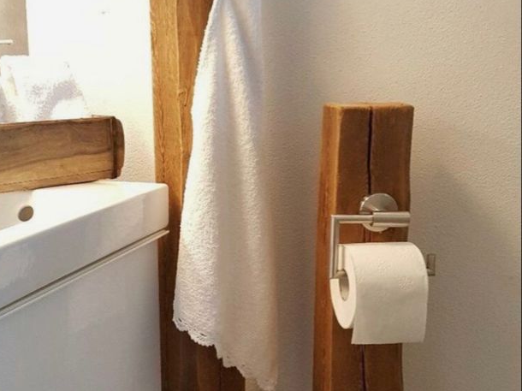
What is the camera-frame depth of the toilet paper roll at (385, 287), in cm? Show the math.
Opposite edges: (379, 242), (378, 345)
True size across the line of sight ≈ 13.7 cm
Size in the image = √((379 - 378)² + (345 - 242)²) = 103 px
Focal length ≈ 780 px
Distance from the camera = focal length · true size / size in the image = 780 · 13.7 / 103 = 103.7 cm
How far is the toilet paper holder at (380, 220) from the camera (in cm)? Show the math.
Opposite edges: (329, 257), (435, 257)
True size across the line of sight ≈ 15.2 cm
Size in the image = 435 - 329 = 106 px
Distance from the camera = focal length · true size / size in the image = 780 · 15.2 / 106 = 111.8 cm
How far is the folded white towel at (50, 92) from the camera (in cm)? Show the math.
Opposite edges: (2, 89), (81, 89)
True size across the line of sight ≈ 11.6 cm
Size in the image = 81 - 2 = 79 px
Distance from the camera = focal length · true size / size in the image = 780 · 11.6 / 79 = 114.5 cm
